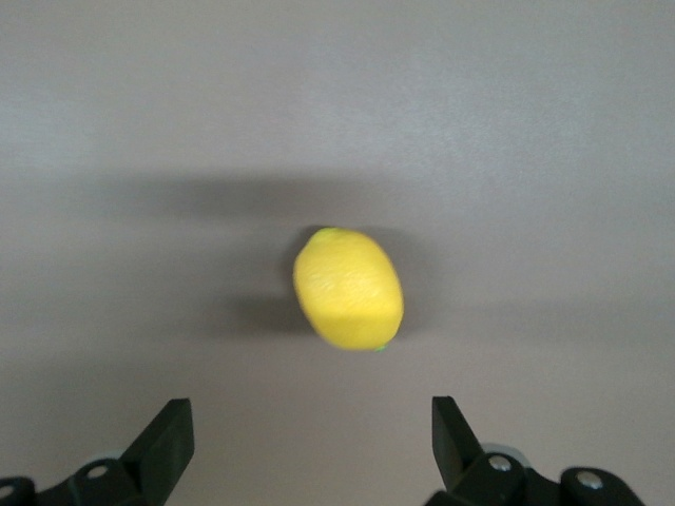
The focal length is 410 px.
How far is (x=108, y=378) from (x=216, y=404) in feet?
0.280

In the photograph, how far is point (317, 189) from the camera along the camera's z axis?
278 millimetres

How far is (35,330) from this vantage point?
0.304 metres

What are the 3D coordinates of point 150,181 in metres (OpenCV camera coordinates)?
(-0.131, -0.050, 0.280)

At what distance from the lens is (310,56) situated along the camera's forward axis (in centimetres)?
26.2

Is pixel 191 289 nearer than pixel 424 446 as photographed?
Yes

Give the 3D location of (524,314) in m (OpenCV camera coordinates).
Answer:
(0.133, 0.043, 0.292)

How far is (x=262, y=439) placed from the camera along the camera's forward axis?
317mm

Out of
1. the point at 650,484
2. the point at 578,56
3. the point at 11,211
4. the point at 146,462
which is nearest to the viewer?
the point at 146,462

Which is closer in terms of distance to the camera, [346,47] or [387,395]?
[346,47]

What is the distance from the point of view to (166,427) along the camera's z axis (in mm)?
127

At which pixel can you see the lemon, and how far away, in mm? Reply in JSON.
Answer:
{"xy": [349, 288], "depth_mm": 242}

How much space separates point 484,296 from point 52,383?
333 mm

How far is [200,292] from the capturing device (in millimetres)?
295

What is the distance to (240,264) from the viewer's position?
290 mm

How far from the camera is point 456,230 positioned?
0.282 meters

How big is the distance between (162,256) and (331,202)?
4.98 inches

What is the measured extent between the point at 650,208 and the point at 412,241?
0.162 m
